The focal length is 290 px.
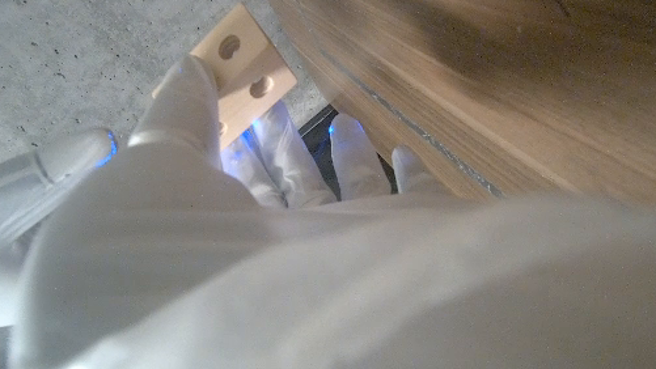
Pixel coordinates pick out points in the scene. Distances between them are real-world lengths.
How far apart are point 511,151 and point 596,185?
57mm

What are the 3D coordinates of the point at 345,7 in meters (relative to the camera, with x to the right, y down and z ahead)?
(0.016, -0.169, 0.303)

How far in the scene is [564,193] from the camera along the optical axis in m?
0.202

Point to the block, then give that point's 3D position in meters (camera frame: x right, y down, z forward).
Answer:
(242, 60), at (-0.041, -0.055, 0.139)

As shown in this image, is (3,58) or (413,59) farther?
(3,58)

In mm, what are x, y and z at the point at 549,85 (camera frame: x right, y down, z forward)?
(112, -46, 155)

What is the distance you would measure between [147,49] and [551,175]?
0.698 m

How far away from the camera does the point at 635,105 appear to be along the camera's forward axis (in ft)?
0.416

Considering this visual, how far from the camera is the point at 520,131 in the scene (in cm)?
19.8

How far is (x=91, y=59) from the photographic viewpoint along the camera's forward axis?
550 mm

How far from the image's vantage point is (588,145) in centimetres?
16.1

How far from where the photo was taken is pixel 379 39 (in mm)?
288

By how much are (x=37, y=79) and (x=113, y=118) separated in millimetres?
136

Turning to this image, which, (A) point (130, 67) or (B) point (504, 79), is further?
(A) point (130, 67)

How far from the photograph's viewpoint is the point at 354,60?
392mm

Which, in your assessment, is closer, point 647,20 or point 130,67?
point 647,20

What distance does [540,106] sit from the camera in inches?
6.69

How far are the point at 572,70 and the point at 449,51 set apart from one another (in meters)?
0.081
